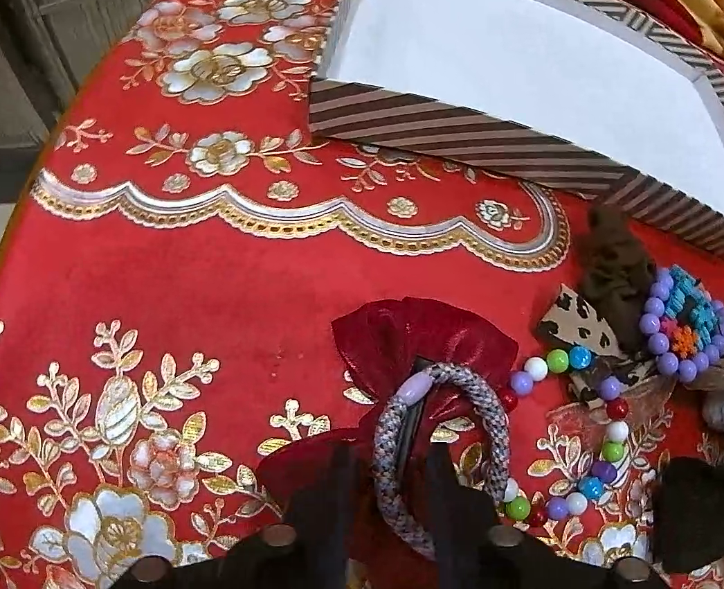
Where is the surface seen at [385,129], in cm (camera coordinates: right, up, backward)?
(0.9, 7.4, -18.1)

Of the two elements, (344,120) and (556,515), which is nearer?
(556,515)

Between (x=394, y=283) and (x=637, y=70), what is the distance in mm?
305

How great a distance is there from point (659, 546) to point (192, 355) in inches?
8.64

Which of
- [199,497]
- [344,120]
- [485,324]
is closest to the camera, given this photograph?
[199,497]

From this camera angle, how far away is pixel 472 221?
187 mm

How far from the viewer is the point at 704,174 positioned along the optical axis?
23.5cm

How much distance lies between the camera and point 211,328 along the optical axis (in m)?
0.157

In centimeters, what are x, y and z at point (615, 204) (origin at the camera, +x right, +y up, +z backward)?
(13.2, 5.2, -19.4)

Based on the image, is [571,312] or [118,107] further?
[118,107]

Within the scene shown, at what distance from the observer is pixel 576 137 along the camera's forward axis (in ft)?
0.717

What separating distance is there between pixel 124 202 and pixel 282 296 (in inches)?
3.54

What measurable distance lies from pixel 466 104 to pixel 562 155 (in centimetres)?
6.7

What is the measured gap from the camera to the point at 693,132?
25.3 centimetres

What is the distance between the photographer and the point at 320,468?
0.132 metres

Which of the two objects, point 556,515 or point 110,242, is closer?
point 556,515

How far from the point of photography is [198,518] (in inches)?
5.16

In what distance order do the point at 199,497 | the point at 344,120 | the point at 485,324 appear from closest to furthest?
the point at 199,497 → the point at 485,324 → the point at 344,120

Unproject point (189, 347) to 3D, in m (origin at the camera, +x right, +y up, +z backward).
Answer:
(-0.066, -0.019, -0.153)

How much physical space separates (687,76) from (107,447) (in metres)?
0.523

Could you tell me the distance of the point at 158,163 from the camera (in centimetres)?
18.1

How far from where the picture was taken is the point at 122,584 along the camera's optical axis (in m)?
0.058

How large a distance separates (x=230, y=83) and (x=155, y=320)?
0.134 m
